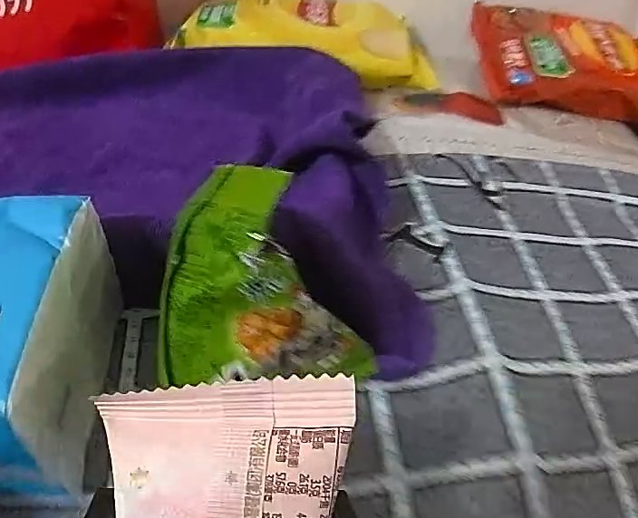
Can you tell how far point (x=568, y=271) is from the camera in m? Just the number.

0.240

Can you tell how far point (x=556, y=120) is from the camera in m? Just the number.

0.393

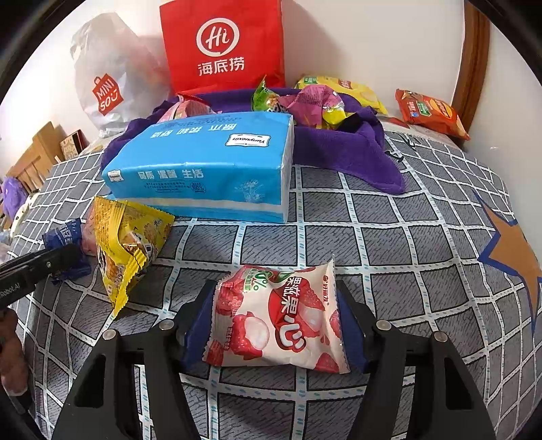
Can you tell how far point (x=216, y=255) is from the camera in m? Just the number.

0.137

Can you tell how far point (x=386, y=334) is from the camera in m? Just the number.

0.064

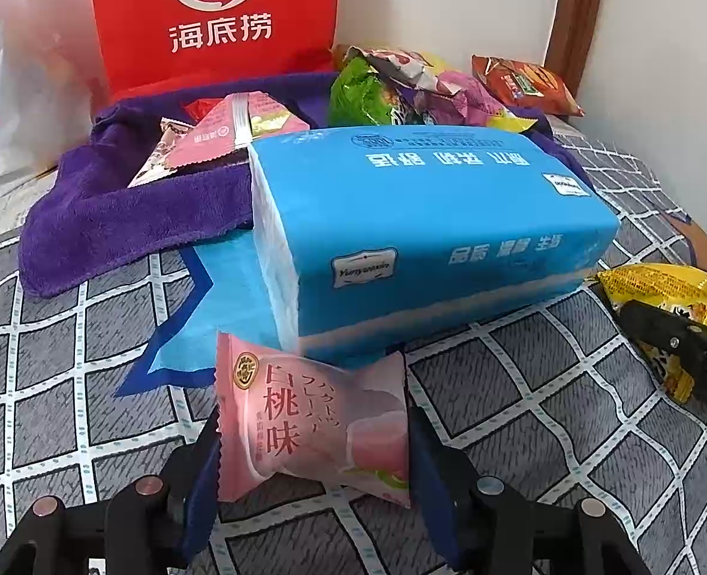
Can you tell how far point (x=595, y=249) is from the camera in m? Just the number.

0.146

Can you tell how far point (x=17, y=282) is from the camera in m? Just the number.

0.141

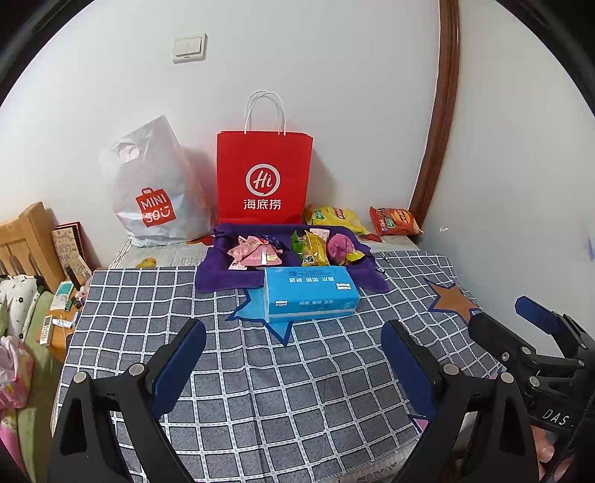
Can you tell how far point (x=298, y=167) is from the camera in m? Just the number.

0.528

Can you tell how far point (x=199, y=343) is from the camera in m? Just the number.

0.098

